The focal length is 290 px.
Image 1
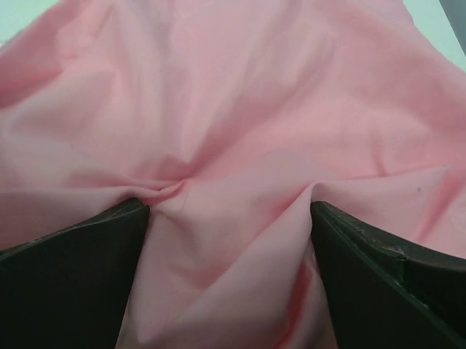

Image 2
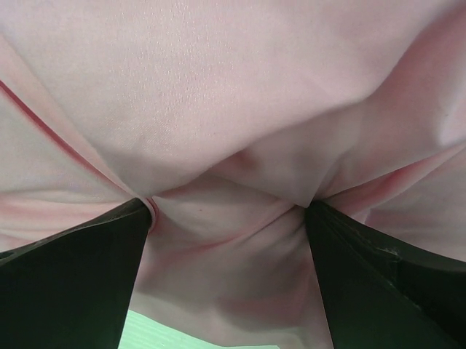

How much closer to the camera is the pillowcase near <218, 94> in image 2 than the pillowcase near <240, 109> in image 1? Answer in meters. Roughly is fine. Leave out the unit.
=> 0.05
